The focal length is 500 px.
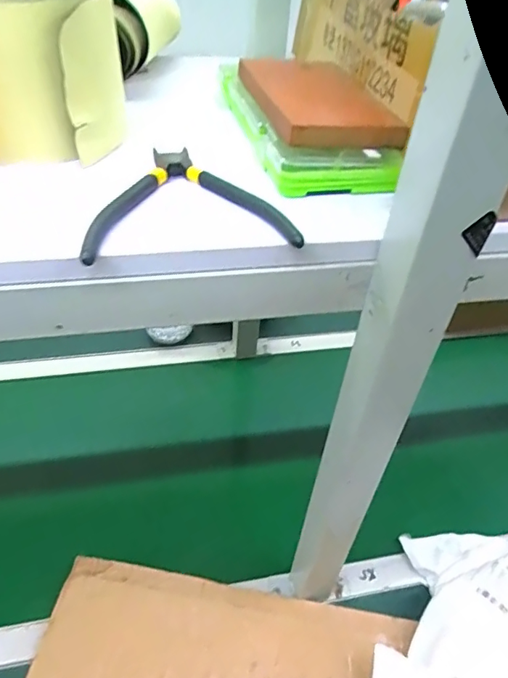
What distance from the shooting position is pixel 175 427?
0.999 m

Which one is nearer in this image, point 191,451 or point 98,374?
point 191,451

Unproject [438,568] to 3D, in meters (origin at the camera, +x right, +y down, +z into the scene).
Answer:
(0.239, 0.296, 0.644)

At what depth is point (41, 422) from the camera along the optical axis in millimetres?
915

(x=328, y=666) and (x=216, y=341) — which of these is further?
(x=216, y=341)

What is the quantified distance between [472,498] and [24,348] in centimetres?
105.3

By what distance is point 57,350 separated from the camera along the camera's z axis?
2.925ft

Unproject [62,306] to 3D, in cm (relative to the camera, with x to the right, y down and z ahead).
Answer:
(-11.3, -1.9, 29.5)

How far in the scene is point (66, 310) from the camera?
0.976 feet

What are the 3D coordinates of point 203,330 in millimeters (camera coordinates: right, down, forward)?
(-96, -16, 947)

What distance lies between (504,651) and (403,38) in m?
0.593

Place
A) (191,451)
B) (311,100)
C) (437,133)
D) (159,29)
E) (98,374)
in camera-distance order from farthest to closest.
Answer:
(98,374), (191,451), (159,29), (311,100), (437,133)

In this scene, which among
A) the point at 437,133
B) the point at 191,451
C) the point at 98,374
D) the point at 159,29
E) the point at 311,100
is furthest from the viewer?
the point at 98,374

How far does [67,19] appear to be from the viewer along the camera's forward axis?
286 mm

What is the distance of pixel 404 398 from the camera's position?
1.178 feet

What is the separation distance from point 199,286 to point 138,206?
70 millimetres

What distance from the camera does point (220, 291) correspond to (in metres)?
0.312

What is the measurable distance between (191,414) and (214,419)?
0.050m

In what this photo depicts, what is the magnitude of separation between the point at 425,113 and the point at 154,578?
0.589 m

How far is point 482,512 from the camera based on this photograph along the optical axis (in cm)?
122.9

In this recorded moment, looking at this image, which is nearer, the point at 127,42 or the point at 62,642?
the point at 127,42

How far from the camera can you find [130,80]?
0.486 m

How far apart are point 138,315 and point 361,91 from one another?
0.881ft
